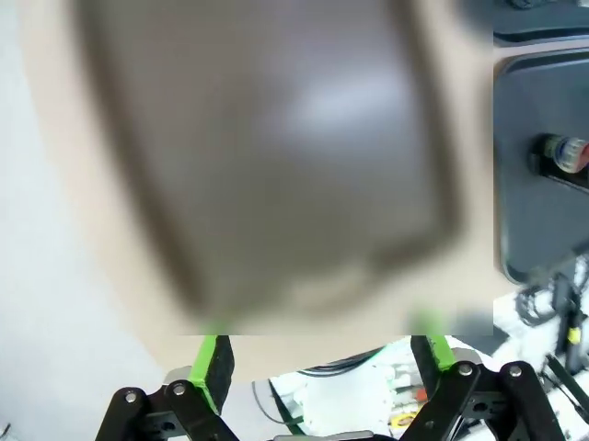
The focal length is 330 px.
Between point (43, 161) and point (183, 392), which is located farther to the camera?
point (43, 161)

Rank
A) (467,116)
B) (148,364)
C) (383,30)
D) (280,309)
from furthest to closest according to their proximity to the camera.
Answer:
(148,364), (280,309), (467,116), (383,30)

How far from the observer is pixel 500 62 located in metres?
0.26

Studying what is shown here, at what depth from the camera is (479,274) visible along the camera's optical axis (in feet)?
1.11

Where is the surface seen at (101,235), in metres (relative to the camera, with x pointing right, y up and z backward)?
(-0.202, -0.011, -0.310)

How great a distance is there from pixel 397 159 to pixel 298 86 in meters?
0.11

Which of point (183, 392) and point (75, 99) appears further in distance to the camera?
point (75, 99)

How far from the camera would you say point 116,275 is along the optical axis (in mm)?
326

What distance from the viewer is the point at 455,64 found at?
259mm

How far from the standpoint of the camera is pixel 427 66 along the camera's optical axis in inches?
10.23

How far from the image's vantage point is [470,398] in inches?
3.16

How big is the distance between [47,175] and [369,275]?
1.175 ft

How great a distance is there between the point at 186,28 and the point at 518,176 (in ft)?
1.17

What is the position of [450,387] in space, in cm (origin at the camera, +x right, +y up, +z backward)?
(4.4, -4.6, -7.9)

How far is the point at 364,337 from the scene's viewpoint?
363 mm

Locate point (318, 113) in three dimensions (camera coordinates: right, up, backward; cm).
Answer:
(2.1, 9.5, -27.4)

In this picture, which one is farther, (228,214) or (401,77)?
(228,214)

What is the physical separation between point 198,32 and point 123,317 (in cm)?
31.5

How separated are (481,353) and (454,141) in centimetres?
49.9

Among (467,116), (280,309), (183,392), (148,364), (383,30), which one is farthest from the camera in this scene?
(148,364)

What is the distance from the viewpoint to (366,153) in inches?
11.31

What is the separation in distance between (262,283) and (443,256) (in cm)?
19.1

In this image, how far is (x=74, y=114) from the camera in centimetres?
26.5
